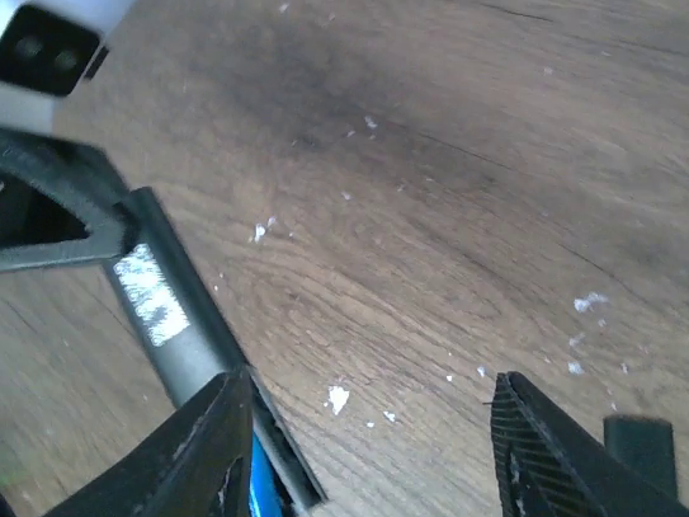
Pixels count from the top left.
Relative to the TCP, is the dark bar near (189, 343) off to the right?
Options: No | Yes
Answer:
No
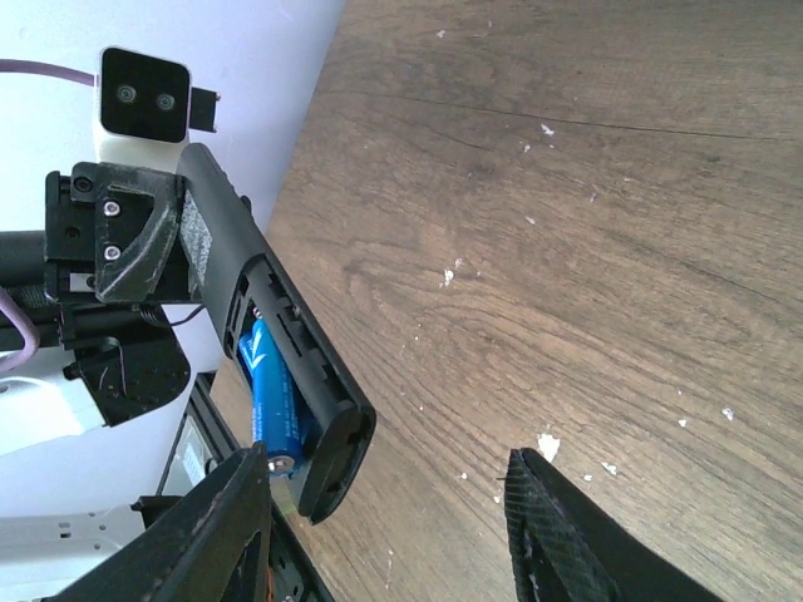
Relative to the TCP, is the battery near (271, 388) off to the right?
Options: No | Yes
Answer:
No
